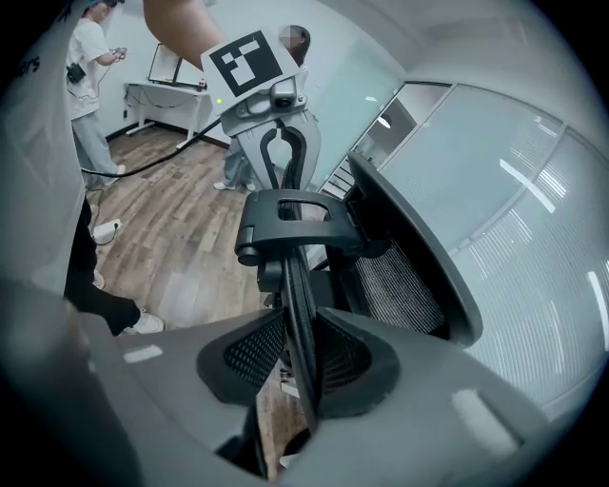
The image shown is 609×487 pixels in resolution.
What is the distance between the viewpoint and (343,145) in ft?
6.86

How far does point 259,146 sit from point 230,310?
1.05 m

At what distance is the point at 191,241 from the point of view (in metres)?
0.98

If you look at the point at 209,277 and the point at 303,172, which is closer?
the point at 303,172

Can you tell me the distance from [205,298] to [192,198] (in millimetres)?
988

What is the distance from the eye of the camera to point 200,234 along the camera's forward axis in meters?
1.05

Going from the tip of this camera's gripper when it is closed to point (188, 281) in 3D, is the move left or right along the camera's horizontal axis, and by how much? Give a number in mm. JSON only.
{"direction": "left", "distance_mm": 794}

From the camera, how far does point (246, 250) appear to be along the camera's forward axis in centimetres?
10.5

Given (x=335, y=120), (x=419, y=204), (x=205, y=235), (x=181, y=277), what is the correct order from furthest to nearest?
(x=335, y=120) → (x=205, y=235) → (x=419, y=204) → (x=181, y=277)

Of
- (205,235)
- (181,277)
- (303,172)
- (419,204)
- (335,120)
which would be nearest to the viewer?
(303,172)

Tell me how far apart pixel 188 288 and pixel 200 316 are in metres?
0.20

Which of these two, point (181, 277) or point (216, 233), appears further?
point (216, 233)

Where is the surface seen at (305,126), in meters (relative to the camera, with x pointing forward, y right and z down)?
(0.147, 0.001, -0.140)

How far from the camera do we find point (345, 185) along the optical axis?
3.04 m

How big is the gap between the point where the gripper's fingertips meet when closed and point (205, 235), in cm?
128.4

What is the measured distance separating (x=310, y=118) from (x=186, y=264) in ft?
3.85

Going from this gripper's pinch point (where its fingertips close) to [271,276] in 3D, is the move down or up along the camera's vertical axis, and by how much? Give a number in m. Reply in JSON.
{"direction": "up", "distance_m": 0.026}

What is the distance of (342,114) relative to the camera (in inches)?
66.86

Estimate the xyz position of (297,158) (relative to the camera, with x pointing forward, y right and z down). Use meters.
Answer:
(0.182, -0.010, -0.115)

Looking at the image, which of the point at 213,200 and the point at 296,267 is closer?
the point at 296,267

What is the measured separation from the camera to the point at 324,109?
5.366 feet

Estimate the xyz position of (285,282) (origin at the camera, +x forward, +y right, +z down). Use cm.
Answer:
(10.6, -1.4, 3.1)

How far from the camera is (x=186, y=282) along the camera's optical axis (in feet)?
2.66

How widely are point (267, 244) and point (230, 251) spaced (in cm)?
118.8

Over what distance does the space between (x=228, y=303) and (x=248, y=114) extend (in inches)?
42.43

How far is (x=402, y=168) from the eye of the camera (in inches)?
45.67

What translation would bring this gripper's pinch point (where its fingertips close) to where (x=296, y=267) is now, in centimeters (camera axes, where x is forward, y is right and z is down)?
(0.3, 0.0, -3.3)
